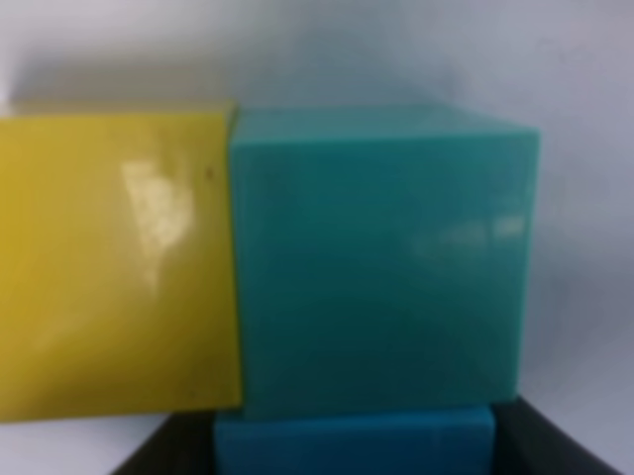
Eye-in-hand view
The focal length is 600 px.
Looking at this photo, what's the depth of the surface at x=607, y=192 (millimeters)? The surface at x=607, y=192 sits about 118mm away.
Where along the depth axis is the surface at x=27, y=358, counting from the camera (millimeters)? Approximately 86mm.
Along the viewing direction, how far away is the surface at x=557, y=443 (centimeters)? It's about 10.1cm away.
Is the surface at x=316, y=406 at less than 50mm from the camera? No
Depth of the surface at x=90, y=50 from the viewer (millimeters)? Somewhere near 106mm.
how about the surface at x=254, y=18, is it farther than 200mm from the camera No
